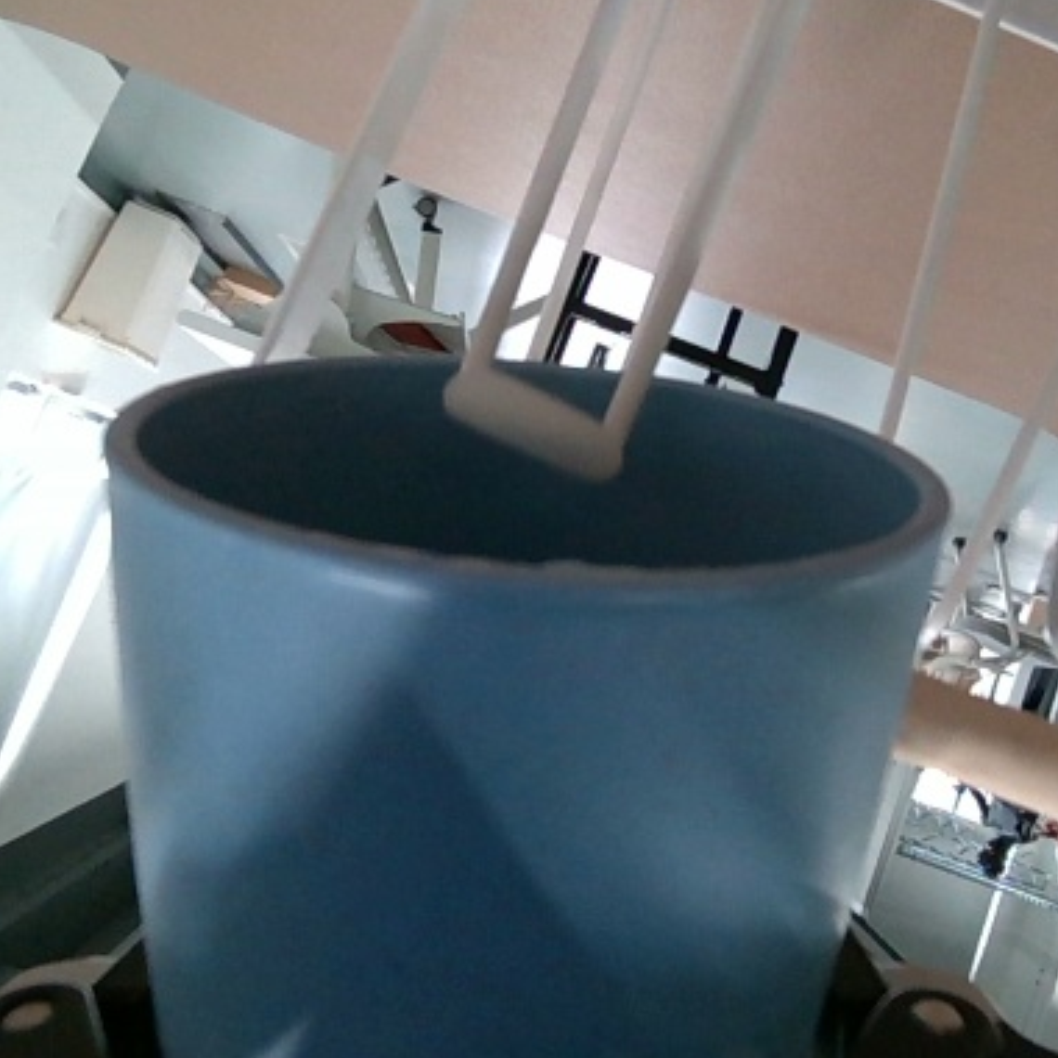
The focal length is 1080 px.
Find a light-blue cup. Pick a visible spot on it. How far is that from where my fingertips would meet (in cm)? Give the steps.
Where the fingertips would meet: at (517, 876), depth ≈ 16.4 cm
Light-blue cup: at (510, 747), depth ≈ 7.4 cm
Ahead = object depth − fingertip depth = 7.4 − 16.4 = -9.0 cm
Right of the fingertips ≈ 0.5 cm
Down from the fingertips ≈ -4.3 cm
Straight-line distance = √(ahead² + right² + down²) = √((-9.0)² + 0.5² + (-4.3)²) = 10.0 cm
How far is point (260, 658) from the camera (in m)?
0.076
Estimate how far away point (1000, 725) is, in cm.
15.6
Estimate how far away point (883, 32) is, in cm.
27.6
